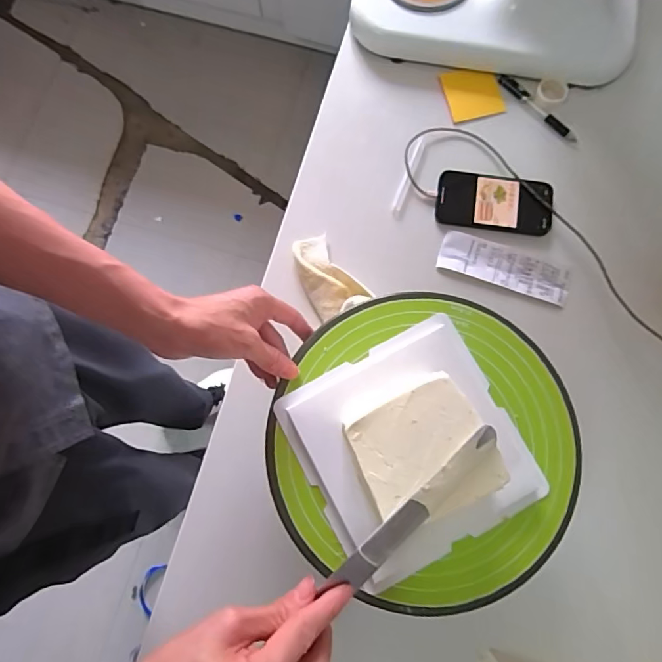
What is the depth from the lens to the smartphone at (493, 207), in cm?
61.7
